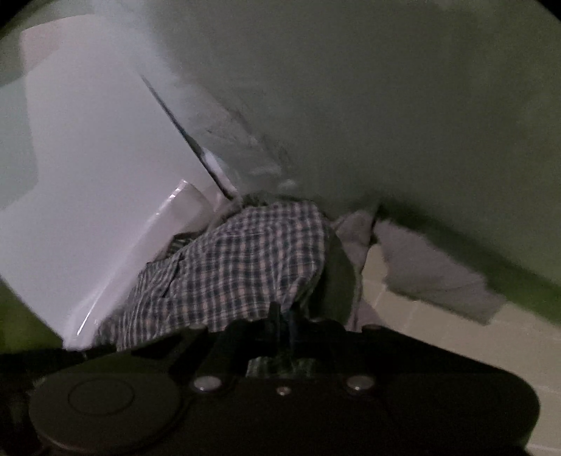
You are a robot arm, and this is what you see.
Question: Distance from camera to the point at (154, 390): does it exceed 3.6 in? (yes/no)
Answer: no

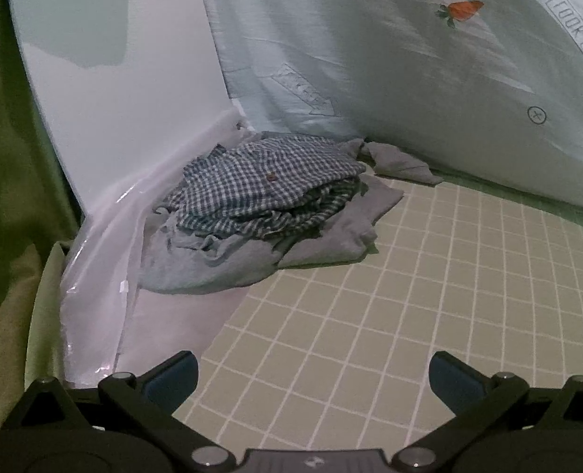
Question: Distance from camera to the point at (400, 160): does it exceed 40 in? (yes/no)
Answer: no

